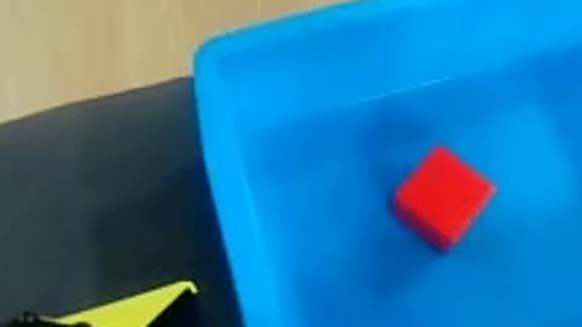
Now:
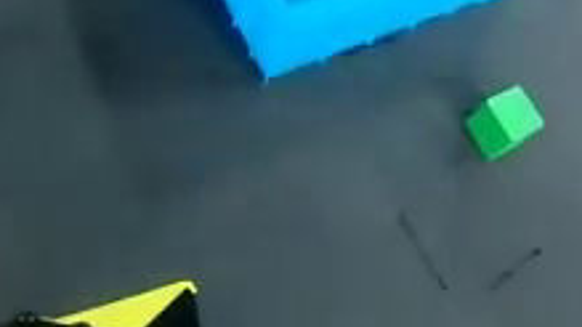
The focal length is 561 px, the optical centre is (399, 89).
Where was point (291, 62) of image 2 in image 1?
out of view
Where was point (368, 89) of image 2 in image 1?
out of view
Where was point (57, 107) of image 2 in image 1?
out of view
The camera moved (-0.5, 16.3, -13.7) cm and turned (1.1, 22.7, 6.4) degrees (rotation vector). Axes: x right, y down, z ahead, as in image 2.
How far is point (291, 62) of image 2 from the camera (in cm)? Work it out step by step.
Match in image 1: out of view, so can't triangulate
Estimated depth ≈ 31.0 cm
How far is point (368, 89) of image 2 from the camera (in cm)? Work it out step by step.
Match in image 1: out of view, so can't triangulate
Estimated depth ≈ 33.3 cm
